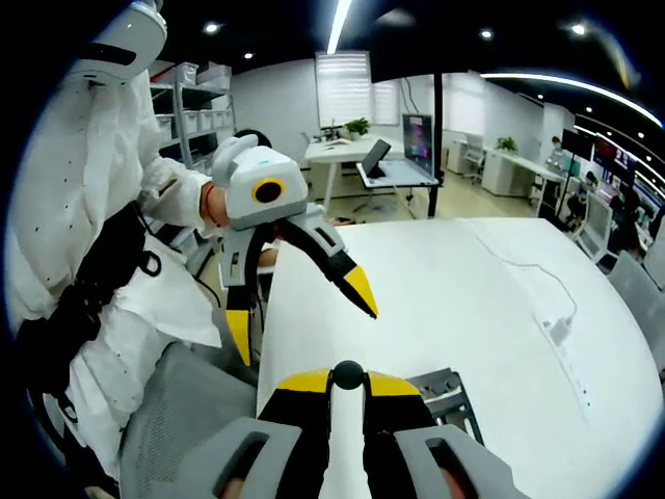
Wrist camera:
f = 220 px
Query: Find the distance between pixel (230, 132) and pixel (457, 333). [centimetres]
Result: 321.9 centimetres
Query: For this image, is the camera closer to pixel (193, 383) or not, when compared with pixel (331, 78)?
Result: Yes
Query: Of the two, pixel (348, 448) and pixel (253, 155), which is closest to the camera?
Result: Pixel (253, 155)
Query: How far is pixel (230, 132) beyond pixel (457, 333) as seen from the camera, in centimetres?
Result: 193.5 centimetres
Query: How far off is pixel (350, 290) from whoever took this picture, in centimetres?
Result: 19.8 centimetres
